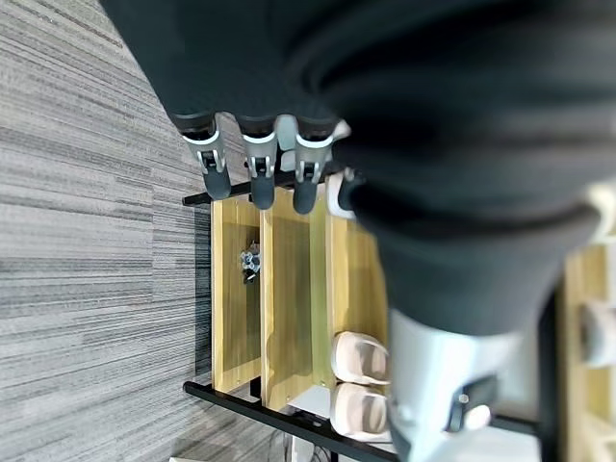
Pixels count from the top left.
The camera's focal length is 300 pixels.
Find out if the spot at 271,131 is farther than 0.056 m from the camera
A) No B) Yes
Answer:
B) Yes
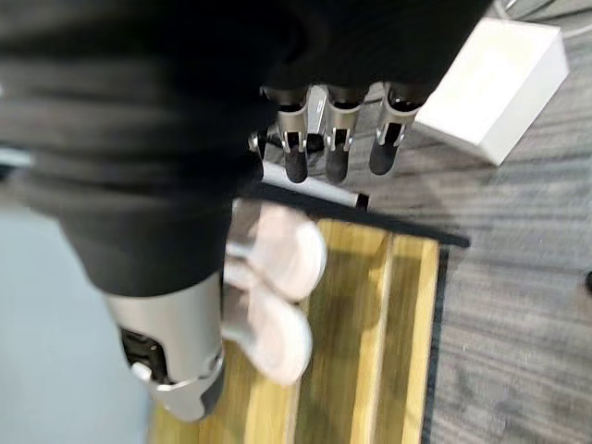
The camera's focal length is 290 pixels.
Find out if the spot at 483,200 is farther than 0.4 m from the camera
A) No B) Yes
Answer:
B) Yes
